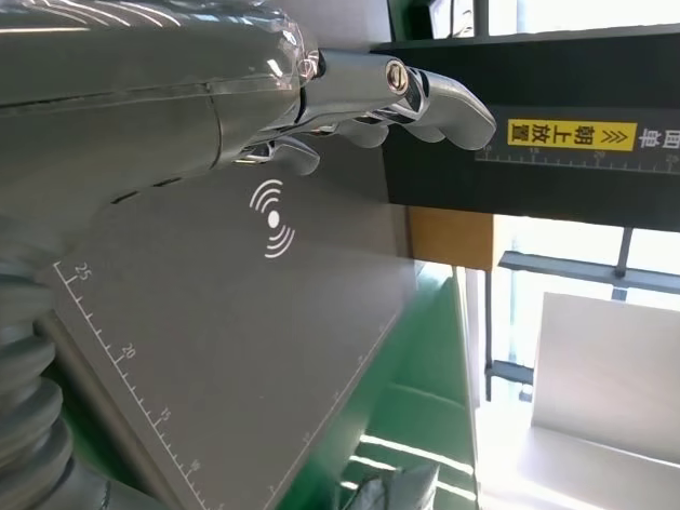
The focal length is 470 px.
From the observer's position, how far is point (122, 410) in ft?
0.731

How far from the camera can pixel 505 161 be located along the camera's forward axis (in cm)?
37.2

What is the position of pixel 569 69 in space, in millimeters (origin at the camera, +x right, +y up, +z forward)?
(165, 133, 326)

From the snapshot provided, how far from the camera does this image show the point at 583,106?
1.069 ft

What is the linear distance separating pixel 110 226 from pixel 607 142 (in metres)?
0.321

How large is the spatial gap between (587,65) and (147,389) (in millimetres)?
345

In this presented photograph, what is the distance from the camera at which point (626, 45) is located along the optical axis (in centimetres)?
30.2

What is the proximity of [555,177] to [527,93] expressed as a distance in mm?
68

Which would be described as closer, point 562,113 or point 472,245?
point 562,113

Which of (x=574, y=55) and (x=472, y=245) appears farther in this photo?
(x=472, y=245)

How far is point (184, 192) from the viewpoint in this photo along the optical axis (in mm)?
240

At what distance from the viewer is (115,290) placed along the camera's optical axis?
213 mm

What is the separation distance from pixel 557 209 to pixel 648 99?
99 mm

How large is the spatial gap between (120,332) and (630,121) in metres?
0.341

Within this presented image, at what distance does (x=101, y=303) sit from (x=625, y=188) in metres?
0.344

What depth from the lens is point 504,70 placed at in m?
0.353

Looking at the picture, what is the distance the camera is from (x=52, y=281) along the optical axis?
18.9 centimetres

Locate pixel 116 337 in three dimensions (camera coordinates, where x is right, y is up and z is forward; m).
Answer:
(-0.100, -0.037, 0.216)

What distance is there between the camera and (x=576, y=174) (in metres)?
0.346

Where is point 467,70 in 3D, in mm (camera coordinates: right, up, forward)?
(103, 148, 370)
